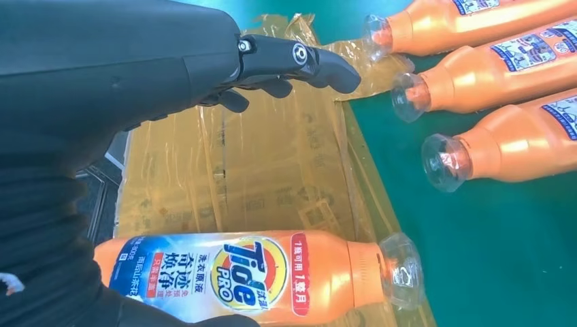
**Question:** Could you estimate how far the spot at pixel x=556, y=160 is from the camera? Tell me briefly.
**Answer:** Somewhere near 28.3 cm.

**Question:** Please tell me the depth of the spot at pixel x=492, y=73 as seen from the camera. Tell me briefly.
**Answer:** Close to 32.7 cm.

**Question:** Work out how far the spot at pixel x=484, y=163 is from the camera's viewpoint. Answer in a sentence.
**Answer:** The depth is 29.1 cm.

